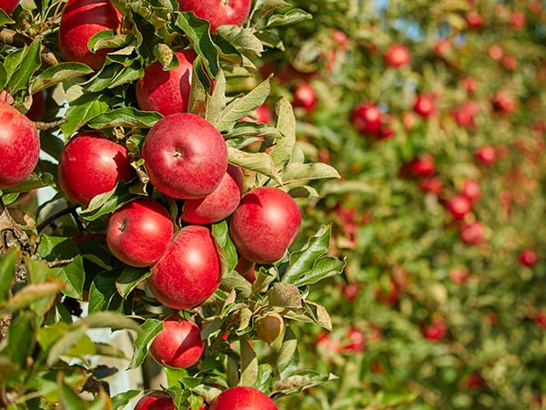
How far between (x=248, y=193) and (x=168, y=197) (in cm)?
12

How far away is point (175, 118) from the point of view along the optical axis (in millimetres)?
889

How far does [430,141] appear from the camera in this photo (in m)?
2.96

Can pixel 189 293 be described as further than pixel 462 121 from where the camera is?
No

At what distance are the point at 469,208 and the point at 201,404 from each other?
8.19 feet

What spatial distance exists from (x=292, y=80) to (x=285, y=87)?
36 millimetres

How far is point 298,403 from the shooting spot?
168 centimetres

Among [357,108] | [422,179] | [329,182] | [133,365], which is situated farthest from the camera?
[422,179]

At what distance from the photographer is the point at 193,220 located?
98cm

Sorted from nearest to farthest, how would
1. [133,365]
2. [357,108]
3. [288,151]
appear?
[133,365], [288,151], [357,108]

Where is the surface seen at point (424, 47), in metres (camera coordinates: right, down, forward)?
(0.70, -0.73, 3.30)

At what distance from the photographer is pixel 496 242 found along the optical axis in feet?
11.3

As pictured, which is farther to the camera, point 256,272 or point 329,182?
point 329,182

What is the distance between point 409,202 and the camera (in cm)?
310

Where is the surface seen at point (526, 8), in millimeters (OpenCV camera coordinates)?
(1577, -1220, 4445)

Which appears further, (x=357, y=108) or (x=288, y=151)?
(x=357, y=108)

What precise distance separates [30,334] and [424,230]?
2659mm

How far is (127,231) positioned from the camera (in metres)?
0.90

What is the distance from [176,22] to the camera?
0.91 metres

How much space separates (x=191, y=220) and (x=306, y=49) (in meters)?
1.07

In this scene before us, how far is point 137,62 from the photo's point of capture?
957mm

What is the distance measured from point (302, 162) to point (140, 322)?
35 centimetres

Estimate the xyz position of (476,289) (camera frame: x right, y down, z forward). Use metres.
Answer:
(0.95, 0.39, 3.33)
